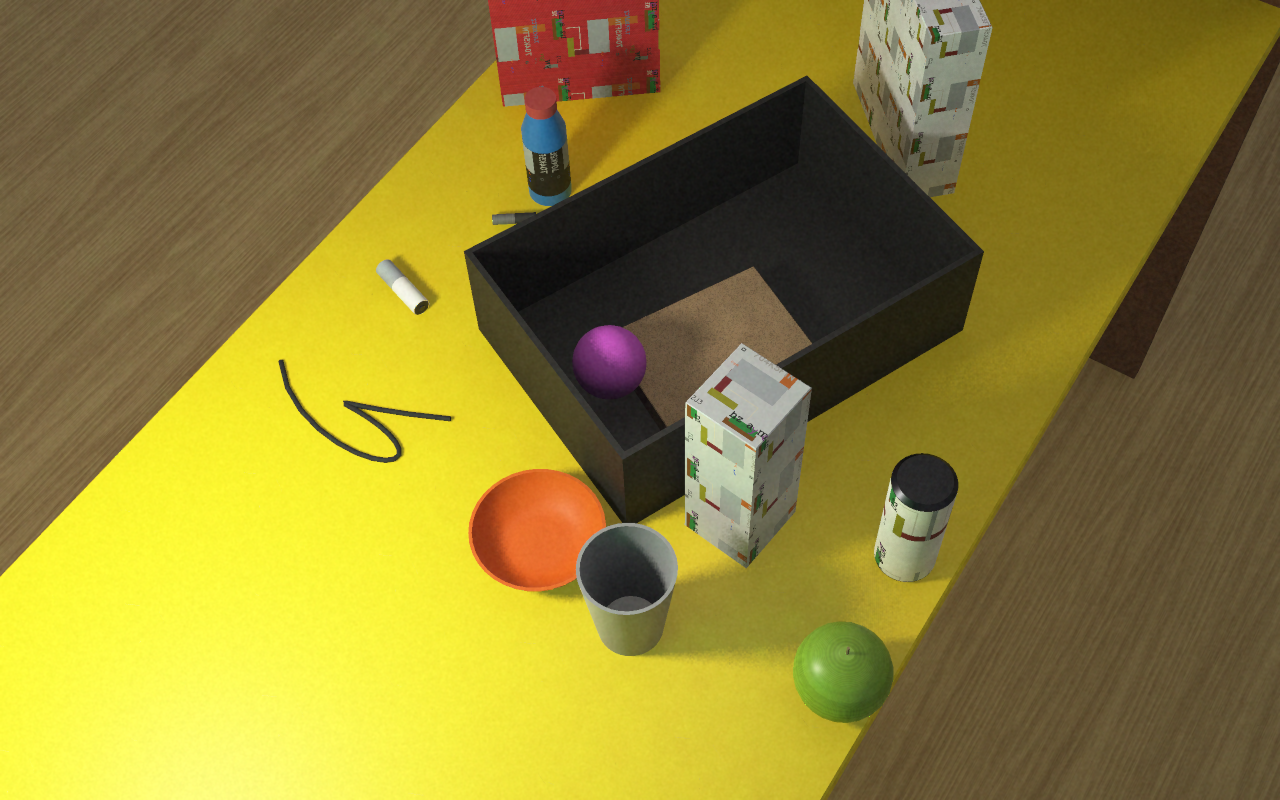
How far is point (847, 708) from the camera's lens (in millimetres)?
1182

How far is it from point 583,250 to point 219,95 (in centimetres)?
140.0

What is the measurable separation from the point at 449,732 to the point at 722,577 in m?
0.264

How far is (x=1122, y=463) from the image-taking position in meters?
2.179

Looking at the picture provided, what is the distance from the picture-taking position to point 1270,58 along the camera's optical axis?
1.714 metres

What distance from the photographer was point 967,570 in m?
2.093

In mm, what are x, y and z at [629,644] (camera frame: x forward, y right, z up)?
(1237, -9, -199)

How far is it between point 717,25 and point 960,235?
0.460 meters

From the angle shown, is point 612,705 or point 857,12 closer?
point 612,705

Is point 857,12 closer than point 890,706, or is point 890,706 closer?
point 857,12

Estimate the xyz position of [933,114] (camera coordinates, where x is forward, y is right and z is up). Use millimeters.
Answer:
(1421, 275, 267)

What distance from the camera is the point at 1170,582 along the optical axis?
6.811 ft

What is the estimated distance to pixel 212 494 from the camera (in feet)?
4.459

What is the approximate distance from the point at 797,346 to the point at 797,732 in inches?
14.25

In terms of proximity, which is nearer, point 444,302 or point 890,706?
point 444,302

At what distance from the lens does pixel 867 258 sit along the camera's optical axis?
4.864 ft

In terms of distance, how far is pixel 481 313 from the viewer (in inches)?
55.46

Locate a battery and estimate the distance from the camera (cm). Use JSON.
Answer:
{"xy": [402, 287], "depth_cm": 145.8}
